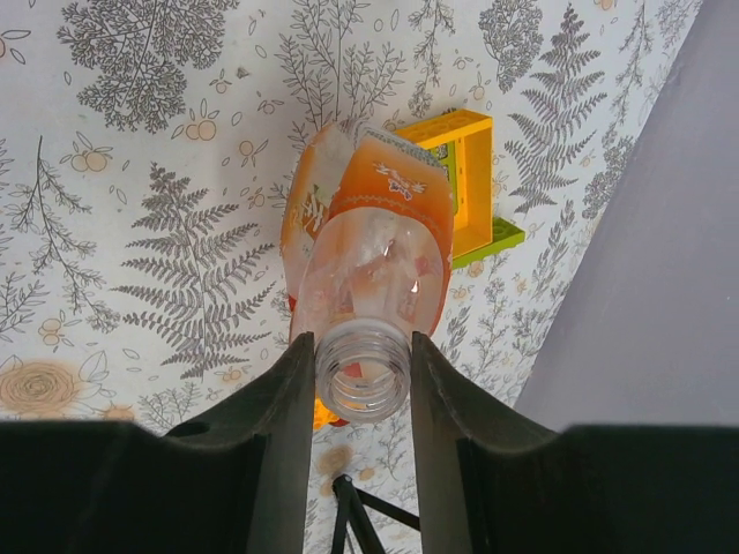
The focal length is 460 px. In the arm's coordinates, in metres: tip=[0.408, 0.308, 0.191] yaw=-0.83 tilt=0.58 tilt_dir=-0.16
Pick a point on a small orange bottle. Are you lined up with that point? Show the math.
Small orange bottle: at (367, 259)
Spot straight below the gripper: (365, 340)
Error right in the image ≈ 0.007 m
Error up in the image ≈ 0.022 m
Image right, in the arm's axes = (cos(yaw), sin(yaw)) = (cos(-0.83), sin(-0.83)) = (0.675, -0.738)
Image up, in the arm's axes = (-sin(yaw), cos(yaw)) = (0.738, 0.675)
Move = error right * image right + error up * image up = 0.007 * (0.675, -0.738) + 0.022 * (0.738, 0.675) = (0.021, 0.010) m
New position = tip + move = (0.408, 0.308) + (0.021, 0.010) = (0.429, 0.318) m
Distance to move = sqrt(0.021^2 + 0.010^2) = 0.023 m
Lined up (within 0.02 m)? 0.023 >= 0.02, so no
